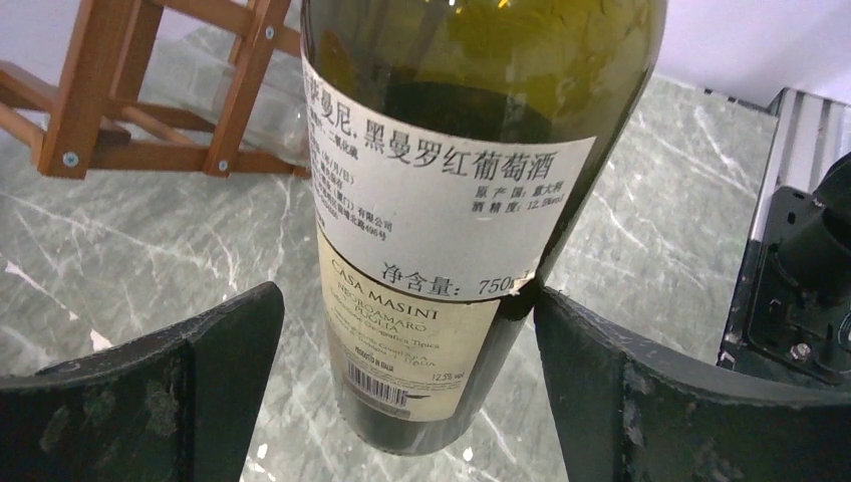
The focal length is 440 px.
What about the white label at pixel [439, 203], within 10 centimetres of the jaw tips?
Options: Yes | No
Yes
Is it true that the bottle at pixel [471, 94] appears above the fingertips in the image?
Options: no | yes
yes
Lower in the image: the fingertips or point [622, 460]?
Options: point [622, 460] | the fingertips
point [622, 460]
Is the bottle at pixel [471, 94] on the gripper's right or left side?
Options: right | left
right
